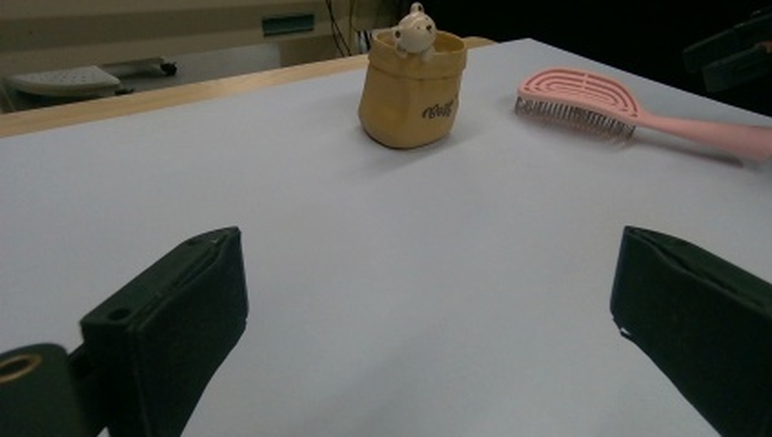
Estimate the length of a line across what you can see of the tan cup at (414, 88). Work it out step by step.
True size ~ 7.3 cm
Endpoints: (367, 80), (457, 96)
Size in the image = sqrt((457 - 367)**2 + (96 - 80)**2) = 91 px
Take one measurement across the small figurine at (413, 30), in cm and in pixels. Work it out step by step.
True size ~ 2.7 cm
Endpoints: (396, 27), (435, 34)
Size in the image = sqrt((435 - 396)**2 + (34 - 27)**2) = 40 px
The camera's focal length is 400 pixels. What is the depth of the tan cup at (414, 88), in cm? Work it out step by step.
Distance from the camera = focal length * true size / size in the image = 400 * 7.3 / 91 = 32.1 cm
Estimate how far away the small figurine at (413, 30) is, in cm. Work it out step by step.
Distance from the camera = focal length * true size / size in the image = 400 * 2.7 / 40 = 27.0 cm
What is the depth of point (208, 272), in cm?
7.1
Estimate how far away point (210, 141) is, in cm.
31.4
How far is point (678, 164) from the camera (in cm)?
35.5
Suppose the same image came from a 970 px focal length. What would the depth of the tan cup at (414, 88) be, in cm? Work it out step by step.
Distance from the camera = focal length * true size / size in the image = 970 * 7.3 / 91 = 77.8 cm
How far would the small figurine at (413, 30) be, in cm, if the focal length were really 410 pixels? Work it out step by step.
Distance from the camera = focal length * true size / size in the image = 410 * 2.7 / 40 = 27.7 cm
